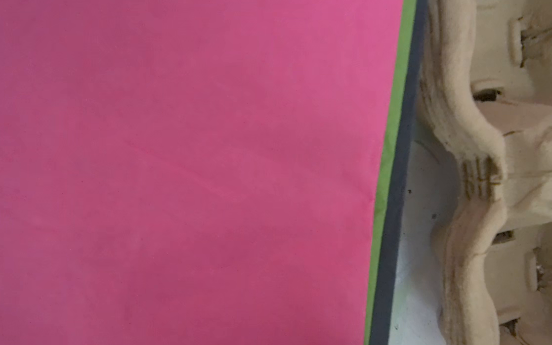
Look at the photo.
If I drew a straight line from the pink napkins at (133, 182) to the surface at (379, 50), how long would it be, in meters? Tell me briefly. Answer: Estimated: 0.070 m.
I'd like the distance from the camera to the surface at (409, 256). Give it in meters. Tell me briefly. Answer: It's about 0.160 m away.
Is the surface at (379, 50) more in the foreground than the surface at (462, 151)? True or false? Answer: True.
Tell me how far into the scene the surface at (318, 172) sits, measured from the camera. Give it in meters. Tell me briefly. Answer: It's 0.090 m away.
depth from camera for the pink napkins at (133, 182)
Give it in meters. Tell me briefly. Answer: 0.092 m.
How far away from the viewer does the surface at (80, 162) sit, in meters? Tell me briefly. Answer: Estimated at 0.092 m.
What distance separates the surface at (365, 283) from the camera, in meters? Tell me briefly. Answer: It's roughly 0.091 m from the lens.
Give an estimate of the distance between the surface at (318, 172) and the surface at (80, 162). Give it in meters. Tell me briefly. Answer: Roughly 0.058 m.
